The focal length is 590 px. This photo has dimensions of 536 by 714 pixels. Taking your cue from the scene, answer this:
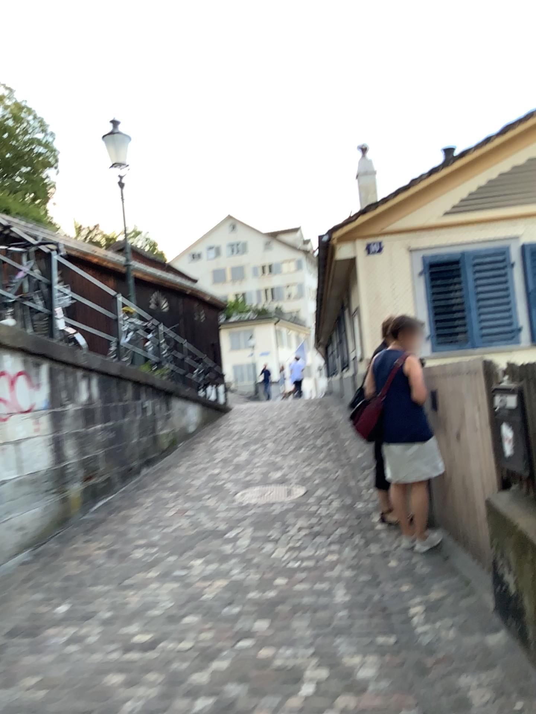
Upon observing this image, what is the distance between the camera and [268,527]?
15.4ft

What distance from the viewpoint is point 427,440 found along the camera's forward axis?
405cm

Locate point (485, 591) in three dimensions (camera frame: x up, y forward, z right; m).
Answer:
(-1.27, 3.10, 1.15)

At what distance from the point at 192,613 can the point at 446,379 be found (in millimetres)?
2055

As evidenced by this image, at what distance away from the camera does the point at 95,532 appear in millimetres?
4926

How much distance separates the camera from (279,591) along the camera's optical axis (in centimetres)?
347

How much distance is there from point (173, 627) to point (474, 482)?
5.73 feet

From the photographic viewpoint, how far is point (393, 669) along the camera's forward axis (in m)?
2.56

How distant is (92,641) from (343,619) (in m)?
1.28

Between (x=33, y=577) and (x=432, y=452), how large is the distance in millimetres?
2808

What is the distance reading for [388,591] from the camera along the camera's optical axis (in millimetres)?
3352

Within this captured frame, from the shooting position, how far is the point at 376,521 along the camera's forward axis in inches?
181

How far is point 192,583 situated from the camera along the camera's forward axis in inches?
145

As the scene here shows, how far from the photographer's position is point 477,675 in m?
2.43

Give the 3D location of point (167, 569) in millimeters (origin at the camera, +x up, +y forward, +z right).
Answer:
(-1465, 3949, -661)

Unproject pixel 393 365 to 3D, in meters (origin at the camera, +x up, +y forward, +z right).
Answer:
(-0.11, 4.06, 0.87)
